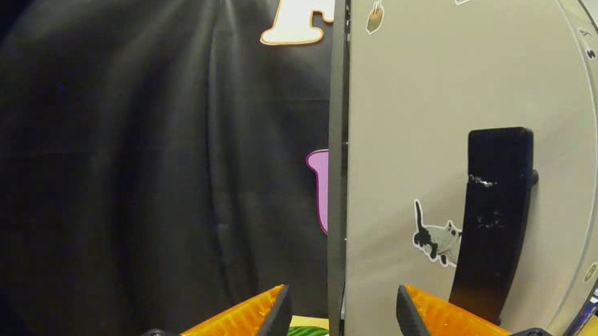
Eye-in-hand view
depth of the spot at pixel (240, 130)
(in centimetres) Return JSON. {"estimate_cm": 67.4}
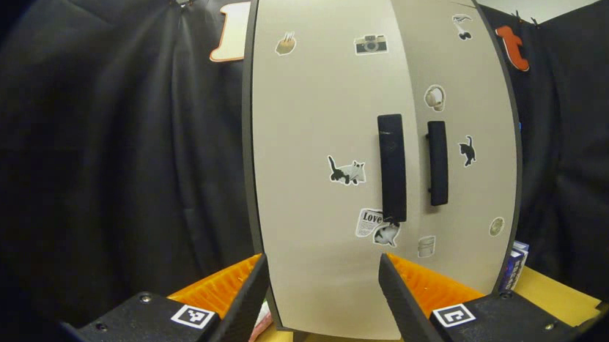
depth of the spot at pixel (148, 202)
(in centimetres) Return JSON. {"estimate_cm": 57.1}
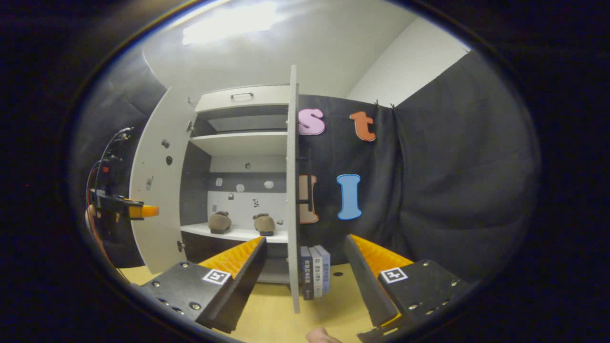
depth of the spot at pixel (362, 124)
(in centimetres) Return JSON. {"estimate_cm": 98.7}
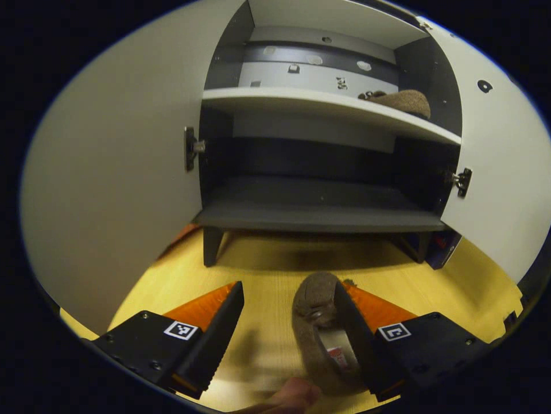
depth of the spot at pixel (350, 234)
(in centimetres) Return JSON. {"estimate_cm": 42.8}
